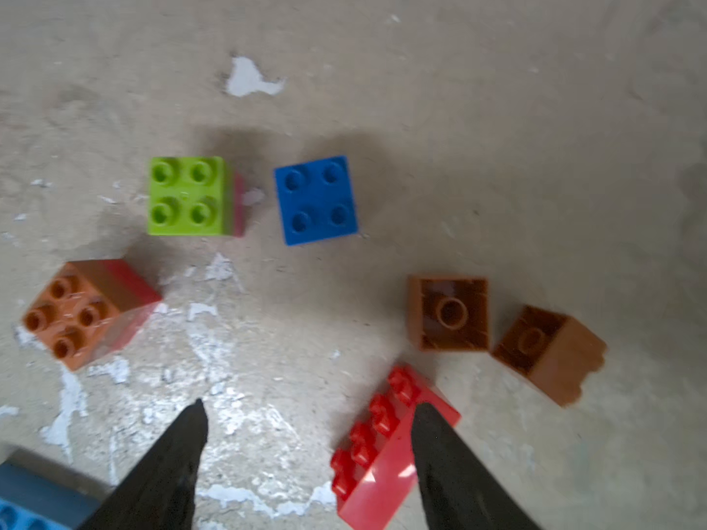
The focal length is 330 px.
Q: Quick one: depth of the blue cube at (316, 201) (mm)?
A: Approximately 138 millimetres
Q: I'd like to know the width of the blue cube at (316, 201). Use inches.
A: Approximately 1.2 inches
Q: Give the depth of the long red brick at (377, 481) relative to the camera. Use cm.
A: Approximately 14.0 centimetres
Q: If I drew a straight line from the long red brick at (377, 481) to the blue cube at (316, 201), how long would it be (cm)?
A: Approximately 11.4 centimetres
